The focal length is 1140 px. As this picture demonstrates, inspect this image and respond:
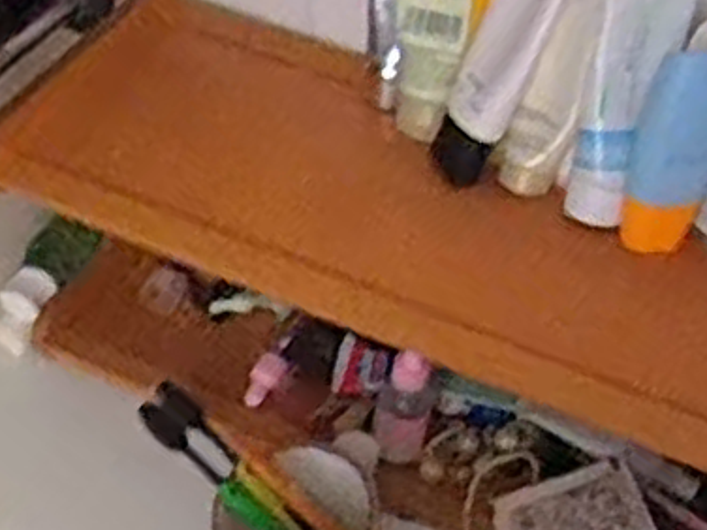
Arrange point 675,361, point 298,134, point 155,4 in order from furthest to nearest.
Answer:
1. point 155,4
2. point 298,134
3. point 675,361

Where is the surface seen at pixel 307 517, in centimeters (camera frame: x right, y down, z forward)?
(-2.4, 13.4, 60.7)

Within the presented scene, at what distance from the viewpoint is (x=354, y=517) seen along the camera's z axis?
1.991ft

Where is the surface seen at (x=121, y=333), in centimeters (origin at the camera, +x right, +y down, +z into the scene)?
(-14.9, 4.4, 74.4)

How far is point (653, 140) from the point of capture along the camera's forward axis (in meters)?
0.554

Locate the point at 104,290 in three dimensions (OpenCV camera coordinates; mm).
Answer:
(-161, 17, 750)

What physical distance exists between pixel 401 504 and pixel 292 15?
303mm

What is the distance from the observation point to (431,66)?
0.616 metres

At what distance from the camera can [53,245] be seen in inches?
29.69

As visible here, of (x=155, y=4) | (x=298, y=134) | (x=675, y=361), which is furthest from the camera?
(x=155, y=4)

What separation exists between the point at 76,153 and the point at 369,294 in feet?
0.610

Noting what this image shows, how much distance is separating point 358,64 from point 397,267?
0.168m

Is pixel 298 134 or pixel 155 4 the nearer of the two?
pixel 298 134

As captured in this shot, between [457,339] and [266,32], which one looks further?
[266,32]

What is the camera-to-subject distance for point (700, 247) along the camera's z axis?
56.4 cm

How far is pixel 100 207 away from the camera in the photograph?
0.611 meters

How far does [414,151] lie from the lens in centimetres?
63.7

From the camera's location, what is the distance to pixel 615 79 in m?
0.548

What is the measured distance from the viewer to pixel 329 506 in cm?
60.8

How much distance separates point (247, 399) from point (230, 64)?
205 mm

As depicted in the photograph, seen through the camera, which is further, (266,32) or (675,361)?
(266,32)

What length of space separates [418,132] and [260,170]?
0.090 meters

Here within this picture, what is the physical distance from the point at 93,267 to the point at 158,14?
0.549 feet
